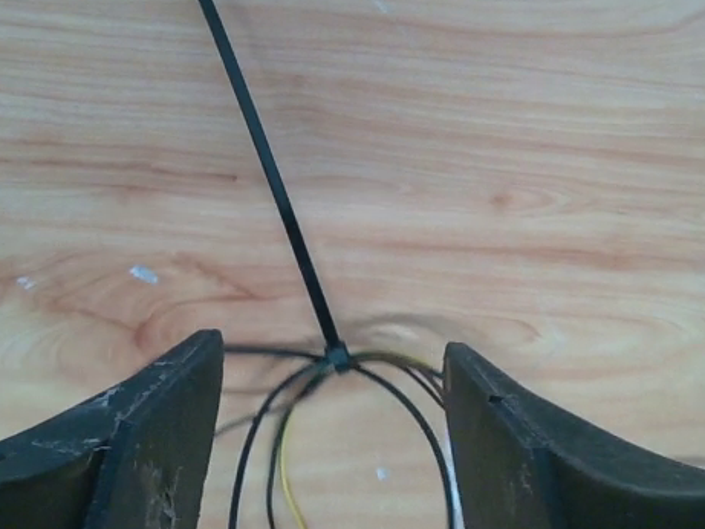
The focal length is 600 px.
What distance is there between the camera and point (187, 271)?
0.701 feet

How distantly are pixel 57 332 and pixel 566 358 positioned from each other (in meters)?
0.190

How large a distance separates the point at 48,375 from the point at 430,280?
0.142 metres

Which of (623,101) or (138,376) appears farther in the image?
(623,101)

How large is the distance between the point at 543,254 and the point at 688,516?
0.199 m

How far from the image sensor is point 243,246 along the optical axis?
218 millimetres

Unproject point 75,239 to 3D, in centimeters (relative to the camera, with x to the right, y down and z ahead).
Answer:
(-9.8, -0.9, 20.8)

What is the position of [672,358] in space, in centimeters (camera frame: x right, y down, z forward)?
(12.9, 3.8, 24.3)

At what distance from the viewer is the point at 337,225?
224 millimetres

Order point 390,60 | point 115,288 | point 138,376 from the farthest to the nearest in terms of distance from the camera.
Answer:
point 390,60 → point 115,288 → point 138,376

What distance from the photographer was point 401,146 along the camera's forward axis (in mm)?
230

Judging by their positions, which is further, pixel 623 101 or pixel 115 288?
pixel 623 101

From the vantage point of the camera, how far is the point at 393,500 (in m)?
0.220

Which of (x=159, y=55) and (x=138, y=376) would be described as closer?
(x=138, y=376)

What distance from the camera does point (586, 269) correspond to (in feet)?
0.785

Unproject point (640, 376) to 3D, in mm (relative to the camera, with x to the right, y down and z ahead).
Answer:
(115, 45, 240)

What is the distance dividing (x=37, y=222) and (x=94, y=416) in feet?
0.463

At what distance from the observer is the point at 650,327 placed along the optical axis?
0.242 metres

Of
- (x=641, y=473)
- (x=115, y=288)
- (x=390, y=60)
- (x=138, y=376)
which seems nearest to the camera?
(x=641, y=473)

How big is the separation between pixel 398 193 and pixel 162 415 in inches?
5.90

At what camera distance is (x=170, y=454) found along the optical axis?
0.336 ft

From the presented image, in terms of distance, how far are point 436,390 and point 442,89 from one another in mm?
116

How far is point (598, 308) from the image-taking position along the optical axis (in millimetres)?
239
